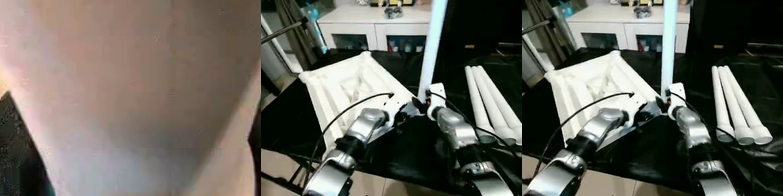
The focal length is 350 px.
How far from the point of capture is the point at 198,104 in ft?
0.180

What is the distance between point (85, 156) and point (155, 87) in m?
0.021

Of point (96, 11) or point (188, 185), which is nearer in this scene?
point (96, 11)

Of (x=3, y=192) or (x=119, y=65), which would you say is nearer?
(x=119, y=65)

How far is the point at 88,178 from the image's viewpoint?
0.067m

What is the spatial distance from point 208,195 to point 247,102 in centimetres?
2.3

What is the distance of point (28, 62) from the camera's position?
0.051m

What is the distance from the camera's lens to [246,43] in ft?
0.164

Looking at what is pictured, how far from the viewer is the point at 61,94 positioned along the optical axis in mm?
54

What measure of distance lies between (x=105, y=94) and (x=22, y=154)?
33 millimetres

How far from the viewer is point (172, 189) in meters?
0.069

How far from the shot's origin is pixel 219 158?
6.7 cm

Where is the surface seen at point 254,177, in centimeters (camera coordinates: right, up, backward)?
(2.8, -1.8, -8.0)

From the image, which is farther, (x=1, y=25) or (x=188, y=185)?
(x=188, y=185)

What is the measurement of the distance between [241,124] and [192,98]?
0.016m

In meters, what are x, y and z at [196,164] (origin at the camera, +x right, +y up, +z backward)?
(0.012, -0.012, -0.065)

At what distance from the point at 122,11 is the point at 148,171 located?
0.032m

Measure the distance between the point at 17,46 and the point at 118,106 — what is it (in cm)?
1.7

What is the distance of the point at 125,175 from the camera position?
65 mm

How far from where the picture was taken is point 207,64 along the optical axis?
50mm

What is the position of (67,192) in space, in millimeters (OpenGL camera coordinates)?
(-13, -20, -74)
